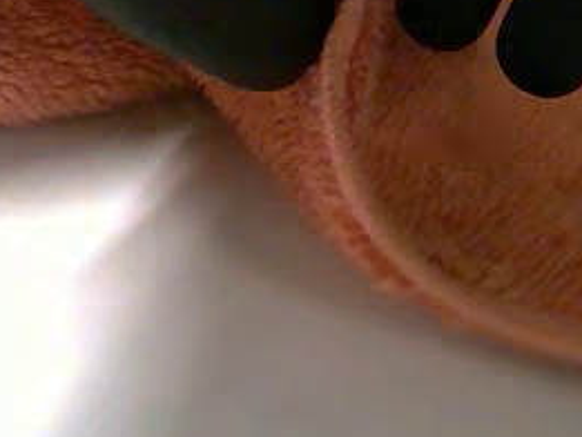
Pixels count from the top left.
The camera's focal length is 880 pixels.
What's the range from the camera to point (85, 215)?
about 12.5 centimetres

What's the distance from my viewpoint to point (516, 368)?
about 11.0 centimetres

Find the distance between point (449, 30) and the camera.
about 13.3 centimetres

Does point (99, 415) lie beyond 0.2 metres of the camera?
nope

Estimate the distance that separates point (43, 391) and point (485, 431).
about 5.0 centimetres

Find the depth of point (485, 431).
about 10.3 centimetres

